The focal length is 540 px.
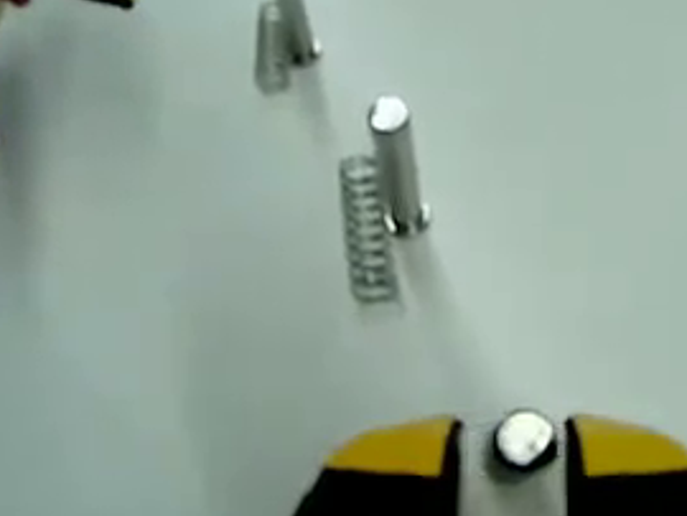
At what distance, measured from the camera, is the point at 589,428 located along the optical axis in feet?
0.31

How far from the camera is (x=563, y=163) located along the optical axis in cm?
18.9

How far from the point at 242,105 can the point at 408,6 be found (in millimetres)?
97

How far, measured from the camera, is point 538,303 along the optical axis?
168 mm

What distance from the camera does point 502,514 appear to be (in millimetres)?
142

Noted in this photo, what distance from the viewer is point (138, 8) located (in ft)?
0.97

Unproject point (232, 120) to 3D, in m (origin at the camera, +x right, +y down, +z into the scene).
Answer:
(-0.052, -0.058, 0.232)

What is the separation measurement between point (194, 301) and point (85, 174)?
9.8 centimetres

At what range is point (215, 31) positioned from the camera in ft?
0.87

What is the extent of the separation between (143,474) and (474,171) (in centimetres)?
16.7

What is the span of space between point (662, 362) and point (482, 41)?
0.16m

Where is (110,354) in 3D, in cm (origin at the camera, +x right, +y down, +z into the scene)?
(-9.2, 3.9, 19.3)

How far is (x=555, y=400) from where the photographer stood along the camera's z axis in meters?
0.15

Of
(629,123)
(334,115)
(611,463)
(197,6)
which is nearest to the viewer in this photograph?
(611,463)

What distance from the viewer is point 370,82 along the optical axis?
0.744ft

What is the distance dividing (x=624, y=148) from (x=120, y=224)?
21.2cm

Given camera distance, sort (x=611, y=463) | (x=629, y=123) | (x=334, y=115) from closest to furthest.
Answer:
(x=611, y=463)
(x=629, y=123)
(x=334, y=115)

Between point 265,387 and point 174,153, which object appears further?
point 174,153

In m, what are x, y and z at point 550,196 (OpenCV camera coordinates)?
(0.075, -0.022, 0.184)

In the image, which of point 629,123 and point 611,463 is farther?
point 629,123

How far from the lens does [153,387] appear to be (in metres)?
0.18

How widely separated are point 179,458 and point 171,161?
0.405ft

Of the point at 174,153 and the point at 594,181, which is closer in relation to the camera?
the point at 594,181
